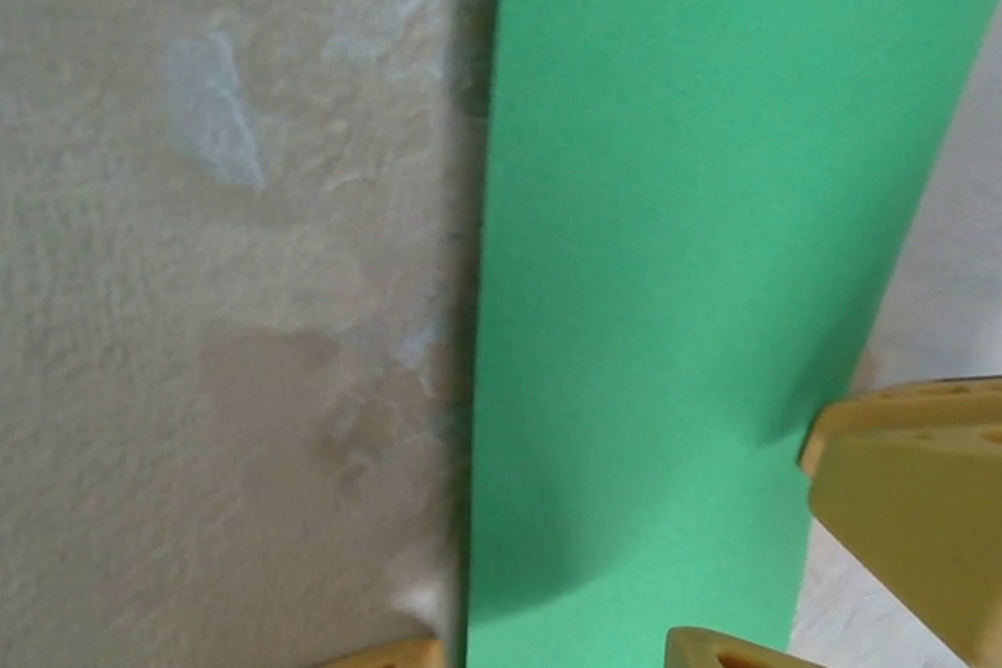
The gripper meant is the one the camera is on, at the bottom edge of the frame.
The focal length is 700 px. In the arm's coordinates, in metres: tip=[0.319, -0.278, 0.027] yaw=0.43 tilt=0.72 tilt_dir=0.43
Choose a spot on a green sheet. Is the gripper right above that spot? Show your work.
Green sheet: at (711, 155)
Where the gripper would land: (513, 628)
Offset right in the picture ≈ 0.033 m
Offset up in the picture ≈ 0.062 m
Picture right, in the arm's axes = (cos(yaw), sin(yaw)) = (cos(0.43), sin(0.43)) = (0.909, 0.417)
Picture up, in the arm's axes = (-sin(yaw), cos(yaw)) = (-0.417, 0.909)
Move = offset right × picture right + offset up × picture up = 0.033 × (0.909, 0.417) + 0.062 × (-0.417, 0.909) = (0.004, 0.070) m
New position = tip + move = (0.319, -0.278) + (0.004, 0.070) = (0.323, -0.208) m
Distance to move = √(0.004² + 0.070²) = 0.070 m
Lined up (within 0.02 m)? 0.070 ≥ 0.02, so no
